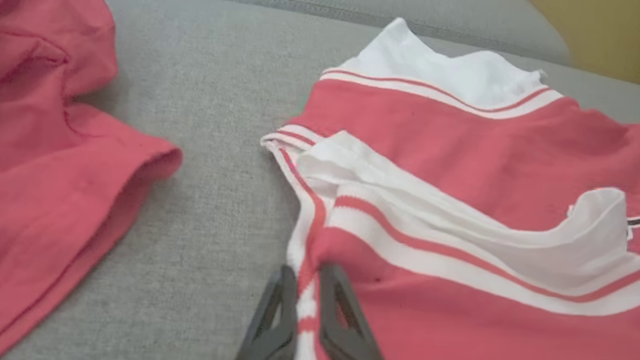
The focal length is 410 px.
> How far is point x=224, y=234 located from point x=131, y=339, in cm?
5cm.
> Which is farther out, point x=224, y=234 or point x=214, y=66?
Point x=214, y=66.
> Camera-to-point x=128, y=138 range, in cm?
18cm.
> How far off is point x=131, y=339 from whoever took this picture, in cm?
13cm.
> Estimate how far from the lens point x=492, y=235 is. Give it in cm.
16cm.
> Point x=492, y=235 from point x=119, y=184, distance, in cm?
14cm.
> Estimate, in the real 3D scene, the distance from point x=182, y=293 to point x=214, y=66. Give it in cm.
17cm.
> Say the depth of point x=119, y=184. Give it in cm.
15cm.
